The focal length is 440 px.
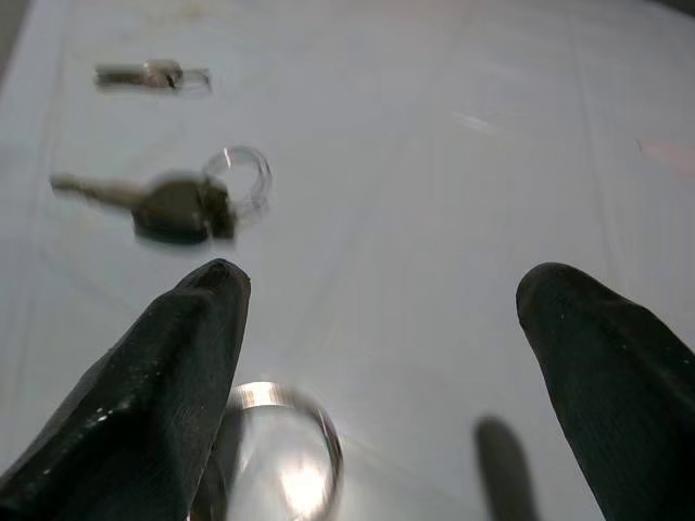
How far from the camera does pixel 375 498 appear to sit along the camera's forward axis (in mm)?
117

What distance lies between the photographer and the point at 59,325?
0.468 ft

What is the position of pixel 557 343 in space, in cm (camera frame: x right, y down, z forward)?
(4.1, 1.7, 8.6)

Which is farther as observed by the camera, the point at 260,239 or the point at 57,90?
the point at 57,90

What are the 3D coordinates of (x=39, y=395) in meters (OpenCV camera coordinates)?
(-0.088, 0.040, 0.126)

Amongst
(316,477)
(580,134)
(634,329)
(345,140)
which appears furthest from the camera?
(580,134)

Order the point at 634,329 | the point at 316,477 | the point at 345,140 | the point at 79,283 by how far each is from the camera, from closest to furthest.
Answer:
1. the point at 634,329
2. the point at 316,477
3. the point at 79,283
4. the point at 345,140

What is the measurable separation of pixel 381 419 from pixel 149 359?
88 mm

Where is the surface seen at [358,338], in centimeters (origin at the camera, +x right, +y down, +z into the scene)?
(0.4, 2.8, 15.3)

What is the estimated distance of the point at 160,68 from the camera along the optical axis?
0.923ft

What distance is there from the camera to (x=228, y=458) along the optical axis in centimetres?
11.9

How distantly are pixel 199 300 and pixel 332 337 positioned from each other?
83 millimetres

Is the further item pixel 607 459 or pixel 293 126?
pixel 293 126

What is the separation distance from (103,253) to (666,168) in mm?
315

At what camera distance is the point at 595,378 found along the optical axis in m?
0.07

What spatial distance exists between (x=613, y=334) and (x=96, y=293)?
0.15 m

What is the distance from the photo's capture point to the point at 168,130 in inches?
9.08

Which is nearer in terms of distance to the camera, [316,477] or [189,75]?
[316,477]

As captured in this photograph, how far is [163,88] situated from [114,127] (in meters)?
0.05

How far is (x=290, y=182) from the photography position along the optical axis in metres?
0.21

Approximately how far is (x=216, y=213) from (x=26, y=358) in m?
0.08

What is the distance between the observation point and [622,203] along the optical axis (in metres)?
0.24

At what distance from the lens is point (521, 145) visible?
0.27 metres
